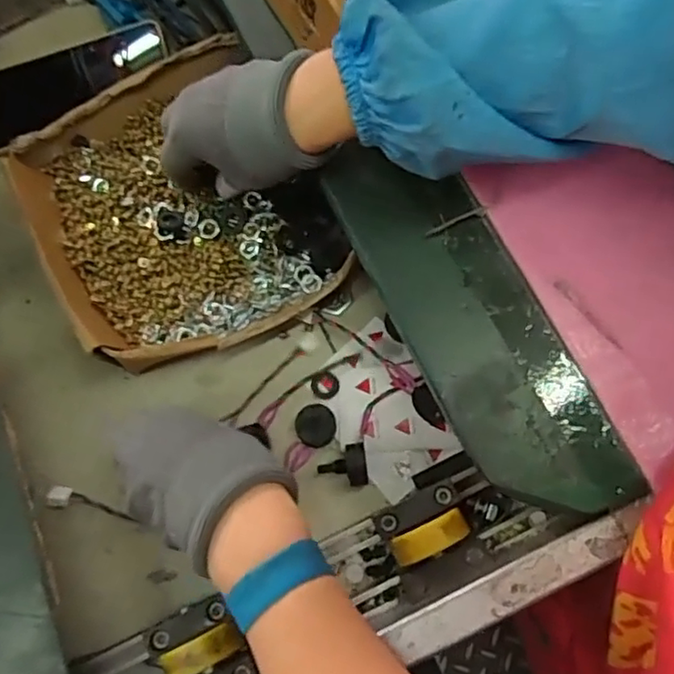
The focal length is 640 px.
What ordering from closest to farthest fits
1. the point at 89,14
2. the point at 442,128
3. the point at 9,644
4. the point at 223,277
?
1. the point at 442,128
2. the point at 9,644
3. the point at 223,277
4. the point at 89,14

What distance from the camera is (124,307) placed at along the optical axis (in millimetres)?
440

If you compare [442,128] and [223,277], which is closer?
[442,128]

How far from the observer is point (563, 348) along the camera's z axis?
1.191 feet

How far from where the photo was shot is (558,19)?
28.9 centimetres

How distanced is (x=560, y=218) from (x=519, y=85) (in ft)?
0.326

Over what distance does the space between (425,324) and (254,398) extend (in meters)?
0.139

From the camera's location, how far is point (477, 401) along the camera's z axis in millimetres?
362

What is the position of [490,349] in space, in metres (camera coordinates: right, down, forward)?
(0.088, 0.007, 0.368)

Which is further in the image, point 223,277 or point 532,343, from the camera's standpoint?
point 223,277

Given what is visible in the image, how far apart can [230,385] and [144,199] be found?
152mm

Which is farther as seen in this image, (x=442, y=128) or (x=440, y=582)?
(x=440, y=582)

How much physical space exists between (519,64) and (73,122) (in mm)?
332

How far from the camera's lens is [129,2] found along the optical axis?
1.733ft

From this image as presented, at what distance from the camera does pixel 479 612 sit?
33.5 cm

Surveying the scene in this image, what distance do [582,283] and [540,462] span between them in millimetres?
105

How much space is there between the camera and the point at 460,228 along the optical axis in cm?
38.4

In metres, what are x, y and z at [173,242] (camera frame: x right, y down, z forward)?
(-0.118, -0.068, 0.457)

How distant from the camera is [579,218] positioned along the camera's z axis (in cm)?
38.2

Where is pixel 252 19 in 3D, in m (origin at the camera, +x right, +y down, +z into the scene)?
(-0.060, -0.223, 0.448)

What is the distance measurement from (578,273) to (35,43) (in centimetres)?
48.9

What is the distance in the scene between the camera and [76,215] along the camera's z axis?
0.468 meters

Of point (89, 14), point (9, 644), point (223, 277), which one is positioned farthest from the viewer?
point (89, 14)
